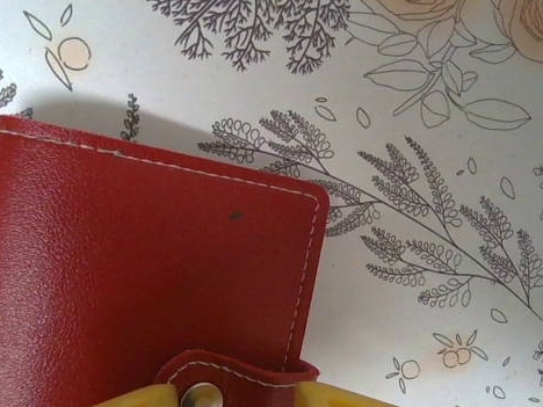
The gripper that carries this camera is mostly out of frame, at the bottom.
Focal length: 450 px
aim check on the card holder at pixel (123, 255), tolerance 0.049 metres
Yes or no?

Yes

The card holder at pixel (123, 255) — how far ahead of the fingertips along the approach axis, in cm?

~1.0 centimetres

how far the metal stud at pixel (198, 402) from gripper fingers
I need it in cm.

~0.9 centimetres

